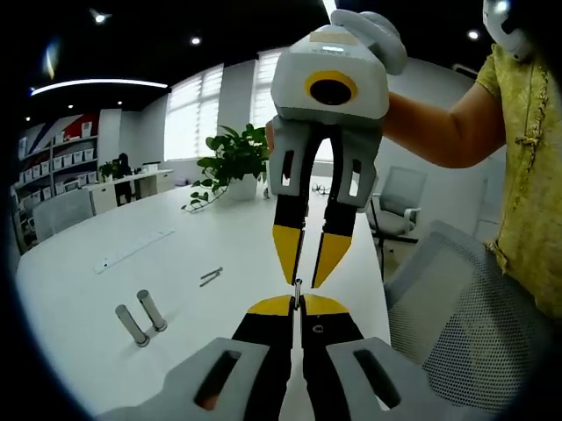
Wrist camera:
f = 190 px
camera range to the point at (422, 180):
1.39 meters
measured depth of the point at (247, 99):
2.30 meters
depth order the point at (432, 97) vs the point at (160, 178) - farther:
the point at (160, 178)
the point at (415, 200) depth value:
1.41 meters
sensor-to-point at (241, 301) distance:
0.26 meters
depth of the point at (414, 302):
0.23 meters
